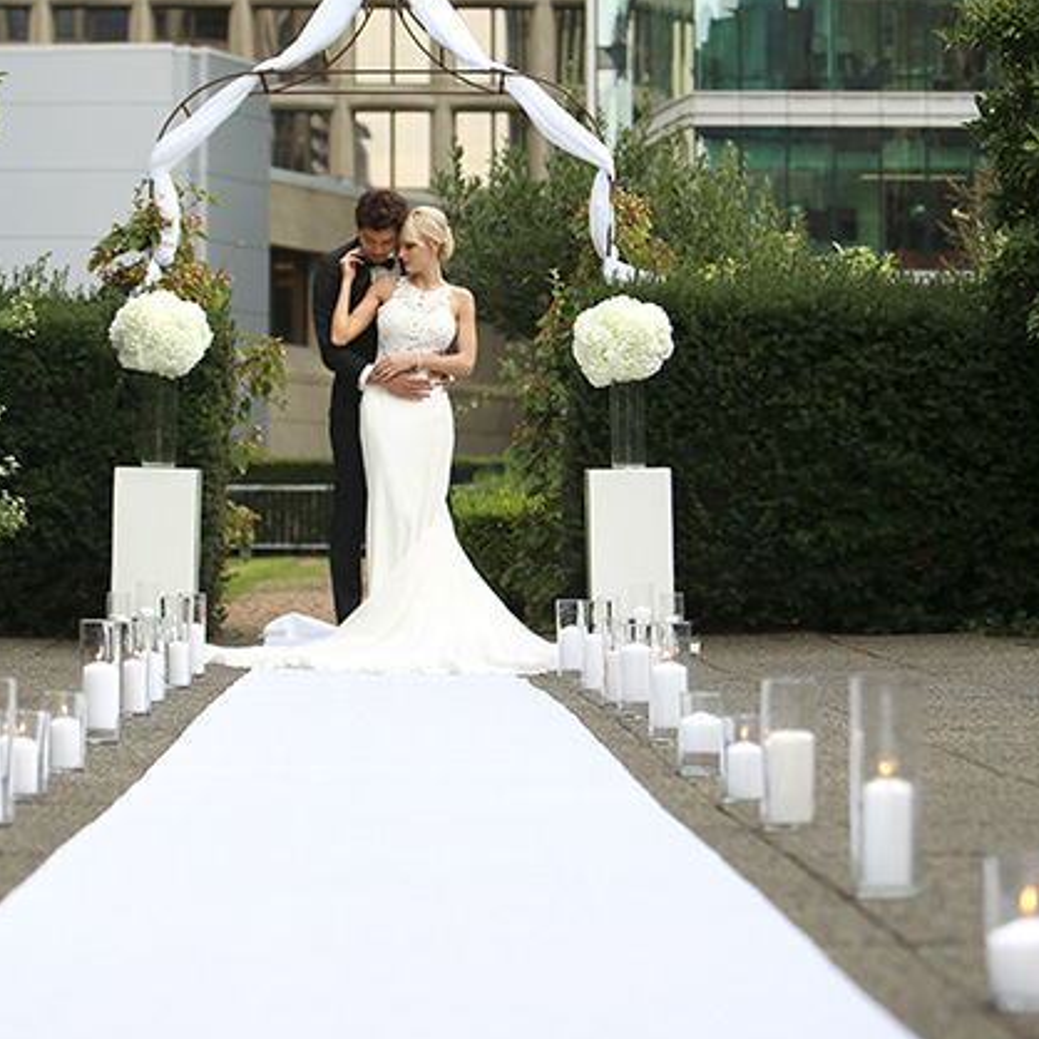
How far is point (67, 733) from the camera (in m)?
7.441
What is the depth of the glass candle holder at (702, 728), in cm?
739.1
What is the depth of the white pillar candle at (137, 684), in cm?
968.0
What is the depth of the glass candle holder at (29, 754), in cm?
661.7
